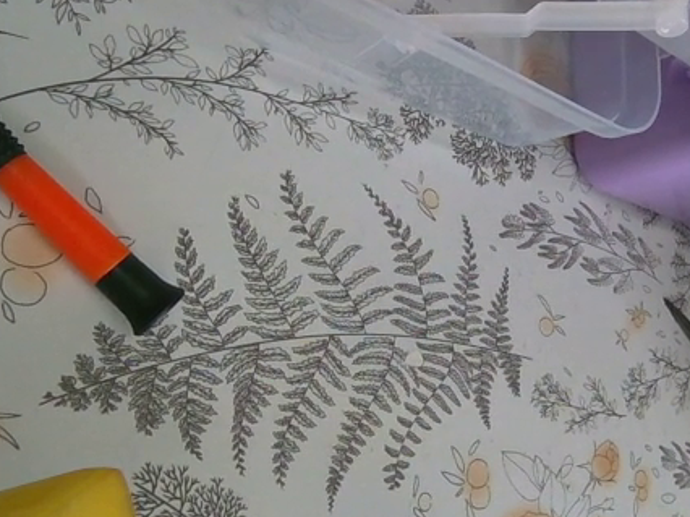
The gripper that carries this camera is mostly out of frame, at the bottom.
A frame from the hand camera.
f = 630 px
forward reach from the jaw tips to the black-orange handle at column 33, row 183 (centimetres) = 7
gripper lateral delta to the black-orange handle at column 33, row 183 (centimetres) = 9 left
